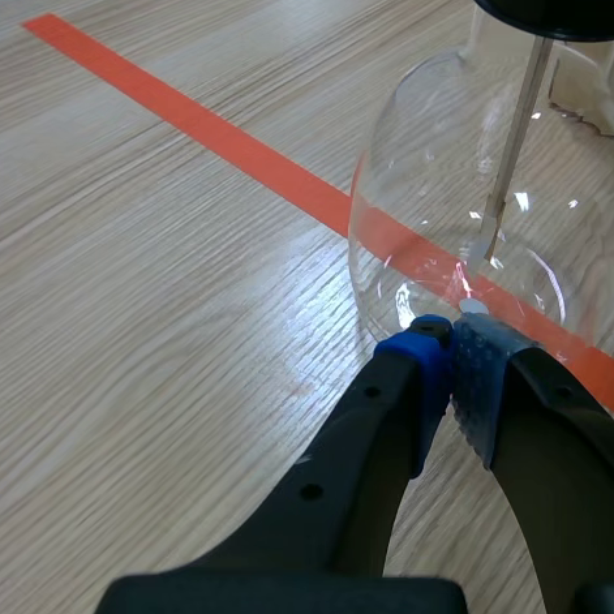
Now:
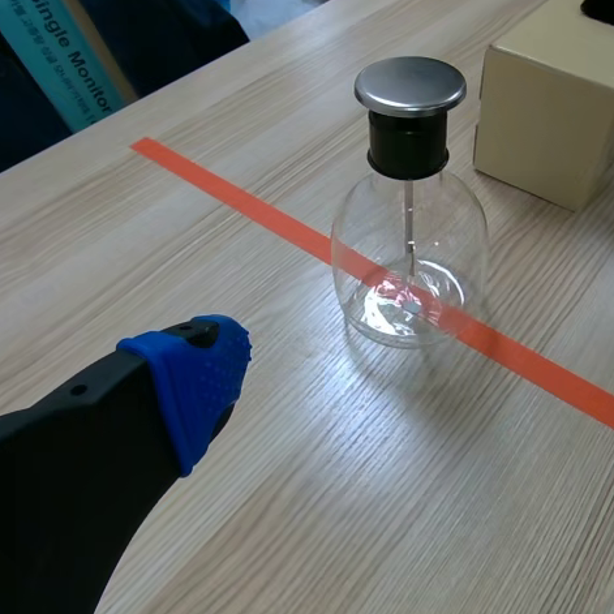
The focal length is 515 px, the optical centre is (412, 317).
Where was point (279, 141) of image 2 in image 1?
[257, 37]
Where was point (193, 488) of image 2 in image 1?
out of view
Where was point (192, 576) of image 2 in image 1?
out of view
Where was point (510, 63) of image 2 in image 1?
out of view
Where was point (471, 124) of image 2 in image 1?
hidden
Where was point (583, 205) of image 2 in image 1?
out of view
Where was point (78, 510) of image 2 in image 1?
on the gripper
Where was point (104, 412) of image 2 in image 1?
on the gripper
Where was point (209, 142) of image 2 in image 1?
[148, 30]
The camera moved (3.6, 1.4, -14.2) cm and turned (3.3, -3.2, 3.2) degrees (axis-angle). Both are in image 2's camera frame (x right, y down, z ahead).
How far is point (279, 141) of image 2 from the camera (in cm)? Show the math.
Match in image 1: (257, 37)
Lens distortion: small
Corrected for the turn = (257, 37) rotated by (-3.3, 3.2, -3.2) degrees = (278, 86)
Parallax in y = 86 − 141 = -55 px
Pixels from centre = 86 − 317 = -231 px
Depth = (focal length × move down − pixels from centre × move ahead) ÷ parallax = (515 × 1.4 − (-231) × (-14.2)) ÷ (-55) = (721 − 3280.2) ÷ (-55) = -2559.2 ÷ (-55) = 46.5 cm
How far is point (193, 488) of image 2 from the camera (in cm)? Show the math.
Match in image 1: out of view, so can't triangulate
Depth ≈ 27.4 cm
